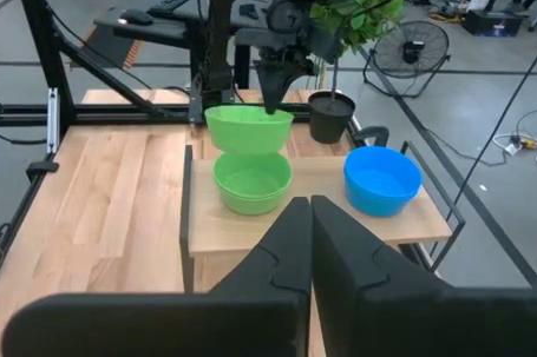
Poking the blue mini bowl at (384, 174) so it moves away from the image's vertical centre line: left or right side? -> left
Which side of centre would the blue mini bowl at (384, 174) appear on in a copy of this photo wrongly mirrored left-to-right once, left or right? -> left
